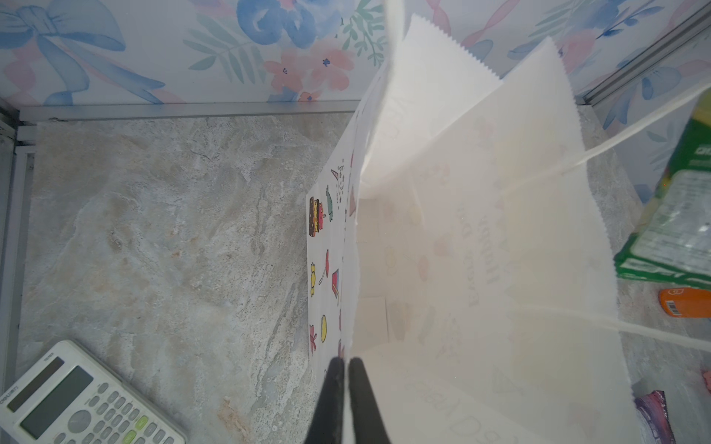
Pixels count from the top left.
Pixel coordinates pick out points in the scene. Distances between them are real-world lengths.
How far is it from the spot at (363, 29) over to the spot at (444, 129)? Roughly 273 mm.
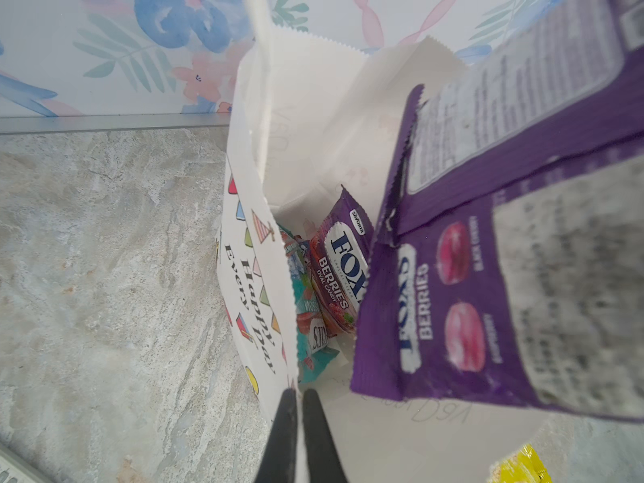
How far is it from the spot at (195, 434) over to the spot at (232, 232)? Roughly 259 mm.
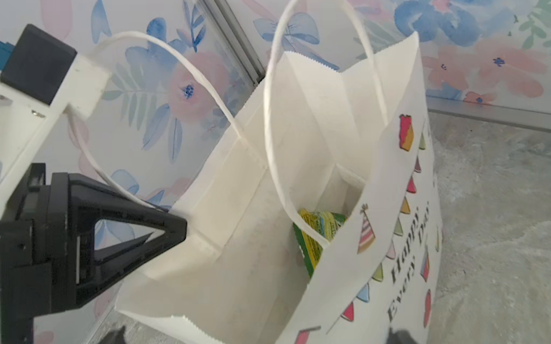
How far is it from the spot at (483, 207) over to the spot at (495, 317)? Roughly 113 mm.
